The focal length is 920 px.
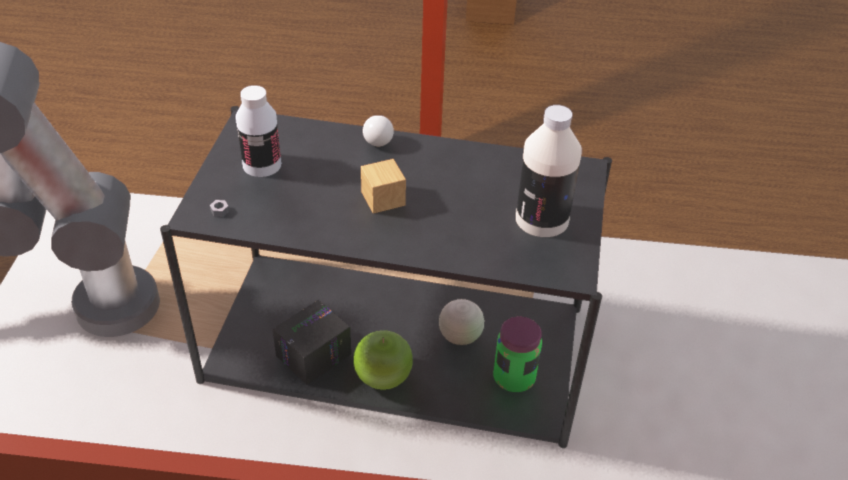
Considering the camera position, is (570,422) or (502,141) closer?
(570,422)

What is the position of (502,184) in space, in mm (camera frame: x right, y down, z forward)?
(101, -71, 1189)

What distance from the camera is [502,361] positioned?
4.166ft

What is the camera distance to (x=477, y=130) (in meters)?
3.268

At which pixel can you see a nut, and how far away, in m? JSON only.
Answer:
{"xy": [219, 205], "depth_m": 1.140}

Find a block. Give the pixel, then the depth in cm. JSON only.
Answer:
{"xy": [383, 186], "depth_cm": 111.9}

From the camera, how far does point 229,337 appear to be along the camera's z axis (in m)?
1.366

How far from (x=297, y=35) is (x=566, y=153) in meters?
2.824

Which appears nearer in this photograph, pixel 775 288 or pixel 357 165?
pixel 357 165

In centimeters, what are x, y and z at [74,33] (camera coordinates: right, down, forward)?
(-138.6, -81.9, 366.0)

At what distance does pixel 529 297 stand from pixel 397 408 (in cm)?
29.3

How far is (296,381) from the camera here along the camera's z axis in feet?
4.302

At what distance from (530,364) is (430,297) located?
233 mm

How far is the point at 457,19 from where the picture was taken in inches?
149.98

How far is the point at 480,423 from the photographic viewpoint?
1268 mm

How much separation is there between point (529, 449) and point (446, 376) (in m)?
0.159

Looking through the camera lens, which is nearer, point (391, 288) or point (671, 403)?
point (671, 403)

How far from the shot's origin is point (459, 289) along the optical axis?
4.751 feet

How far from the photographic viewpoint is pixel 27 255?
1.495 m
